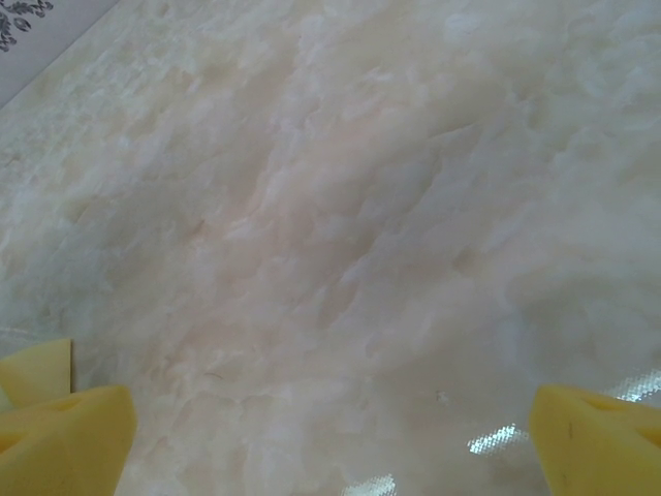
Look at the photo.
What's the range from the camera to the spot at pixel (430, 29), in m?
roughly 0.234 m
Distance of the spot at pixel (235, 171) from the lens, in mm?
roughly 261 mm
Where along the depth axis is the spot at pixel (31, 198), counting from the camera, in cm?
roughly 36.3 cm
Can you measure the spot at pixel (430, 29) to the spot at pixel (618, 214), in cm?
roughly 14.7 cm
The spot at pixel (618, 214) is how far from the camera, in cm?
roughly 16.0 cm
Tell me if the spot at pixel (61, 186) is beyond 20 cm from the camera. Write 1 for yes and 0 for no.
1
